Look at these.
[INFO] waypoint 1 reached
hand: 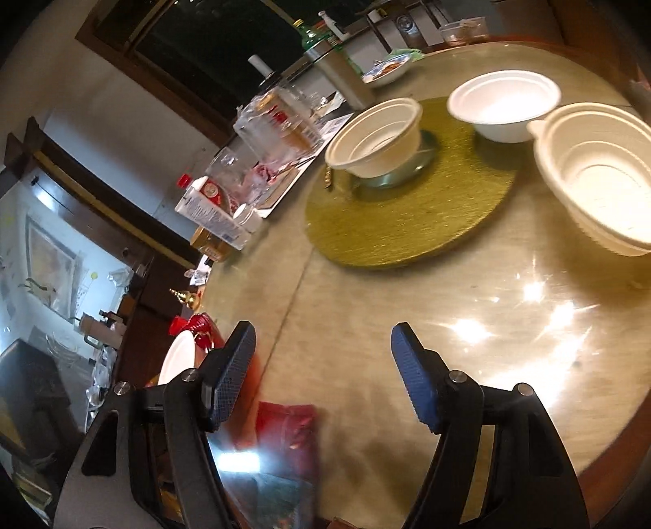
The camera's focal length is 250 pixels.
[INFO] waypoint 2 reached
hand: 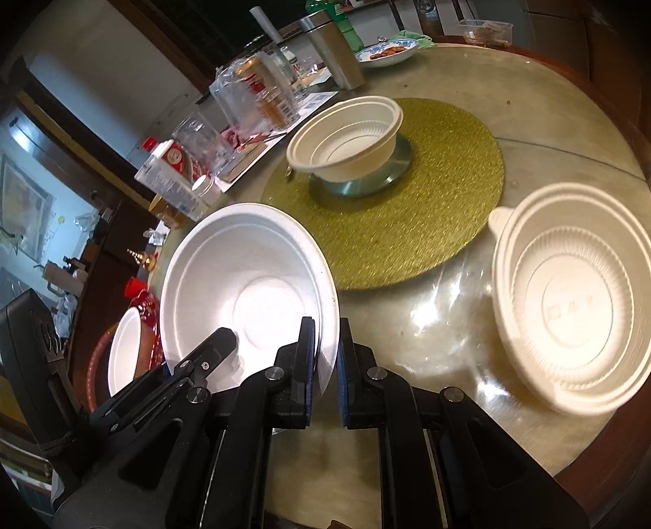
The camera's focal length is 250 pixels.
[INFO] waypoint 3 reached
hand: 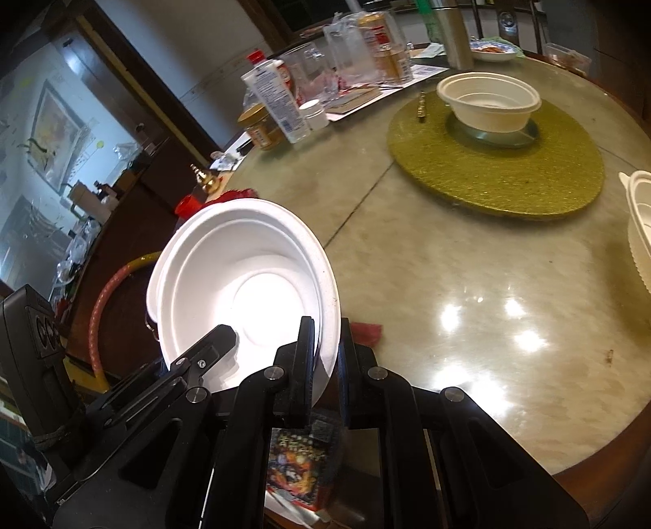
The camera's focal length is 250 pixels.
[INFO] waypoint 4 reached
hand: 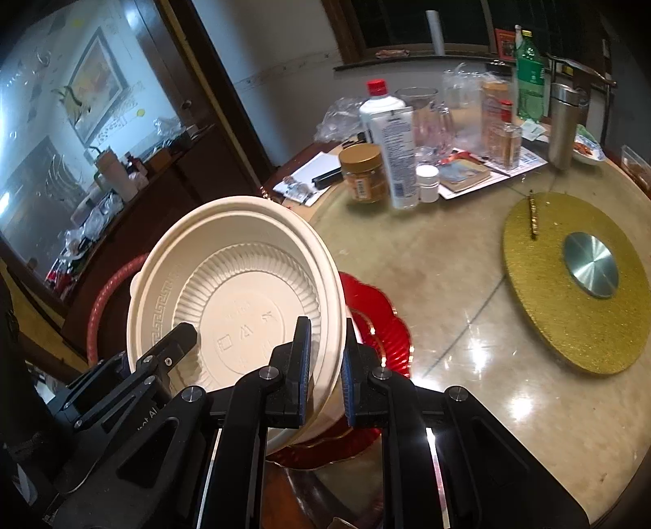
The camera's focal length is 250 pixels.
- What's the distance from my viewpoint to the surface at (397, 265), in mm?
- 341mm.
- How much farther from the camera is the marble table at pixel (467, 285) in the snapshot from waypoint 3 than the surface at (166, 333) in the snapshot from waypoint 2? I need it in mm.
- 53mm.
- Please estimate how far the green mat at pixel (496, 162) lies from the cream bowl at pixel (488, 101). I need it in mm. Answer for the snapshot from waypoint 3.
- 144mm.
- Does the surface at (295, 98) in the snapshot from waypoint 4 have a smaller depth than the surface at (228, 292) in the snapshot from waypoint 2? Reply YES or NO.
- NO.
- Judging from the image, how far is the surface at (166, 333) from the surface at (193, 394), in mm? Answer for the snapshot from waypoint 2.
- 99mm.
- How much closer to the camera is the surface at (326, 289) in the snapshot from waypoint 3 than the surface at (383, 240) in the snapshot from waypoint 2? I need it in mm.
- 122mm.
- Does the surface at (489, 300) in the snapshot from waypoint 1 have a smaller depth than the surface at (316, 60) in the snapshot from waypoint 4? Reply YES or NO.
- YES.
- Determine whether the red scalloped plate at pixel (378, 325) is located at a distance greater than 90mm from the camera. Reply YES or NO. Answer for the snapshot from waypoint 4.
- YES.
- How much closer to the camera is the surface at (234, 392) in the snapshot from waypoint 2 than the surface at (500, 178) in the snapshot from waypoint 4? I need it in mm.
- 276mm.
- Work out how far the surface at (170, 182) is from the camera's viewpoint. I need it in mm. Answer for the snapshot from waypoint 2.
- 368mm.
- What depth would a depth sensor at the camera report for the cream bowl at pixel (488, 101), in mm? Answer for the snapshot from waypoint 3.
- 252mm.
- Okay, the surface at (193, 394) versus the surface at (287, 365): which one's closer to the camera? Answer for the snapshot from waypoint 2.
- The surface at (193, 394).
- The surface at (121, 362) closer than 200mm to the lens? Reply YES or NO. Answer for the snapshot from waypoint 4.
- YES.
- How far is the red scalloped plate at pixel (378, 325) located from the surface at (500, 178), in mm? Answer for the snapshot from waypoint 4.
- 366mm.
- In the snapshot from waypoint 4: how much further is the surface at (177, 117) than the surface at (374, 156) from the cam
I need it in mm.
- 740mm.
